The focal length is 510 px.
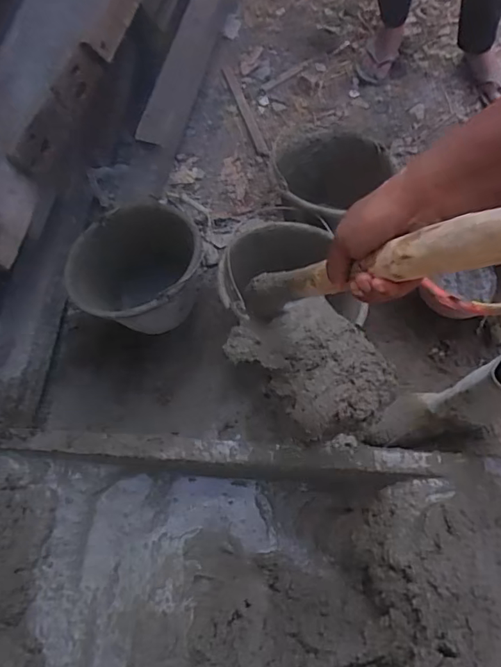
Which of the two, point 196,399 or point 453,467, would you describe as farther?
point 196,399

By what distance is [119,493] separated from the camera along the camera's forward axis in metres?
1.01

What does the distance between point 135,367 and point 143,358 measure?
0.090 ft

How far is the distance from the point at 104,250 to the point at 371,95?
913mm

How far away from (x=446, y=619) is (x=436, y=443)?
0.36m

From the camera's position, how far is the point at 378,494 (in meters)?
0.95

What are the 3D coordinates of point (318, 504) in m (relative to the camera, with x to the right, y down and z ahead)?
(0.133, 0.335, 1.005)

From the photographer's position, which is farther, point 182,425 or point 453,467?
point 182,425

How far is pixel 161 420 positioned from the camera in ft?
3.74

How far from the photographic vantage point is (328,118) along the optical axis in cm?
146.0

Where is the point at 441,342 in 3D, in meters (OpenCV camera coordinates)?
(0.445, 0.020, 1.200)

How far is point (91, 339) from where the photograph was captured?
48.78 inches

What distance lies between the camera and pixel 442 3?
1.64m

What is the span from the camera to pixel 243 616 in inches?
34.82

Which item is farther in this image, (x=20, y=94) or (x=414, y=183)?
(x=20, y=94)

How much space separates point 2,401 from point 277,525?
634 mm

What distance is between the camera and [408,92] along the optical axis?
4.909 feet

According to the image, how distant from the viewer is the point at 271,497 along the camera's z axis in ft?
3.37

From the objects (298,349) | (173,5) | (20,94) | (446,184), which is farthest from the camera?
(173,5)

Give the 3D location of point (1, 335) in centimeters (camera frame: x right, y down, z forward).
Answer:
(-57.4, 0.5, 118.5)

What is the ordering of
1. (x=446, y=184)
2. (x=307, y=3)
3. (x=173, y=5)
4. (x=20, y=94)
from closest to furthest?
1. (x=446, y=184)
2. (x=20, y=94)
3. (x=173, y=5)
4. (x=307, y=3)

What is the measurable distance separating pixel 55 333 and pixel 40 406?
17.6 cm

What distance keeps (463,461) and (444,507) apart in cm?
9.3
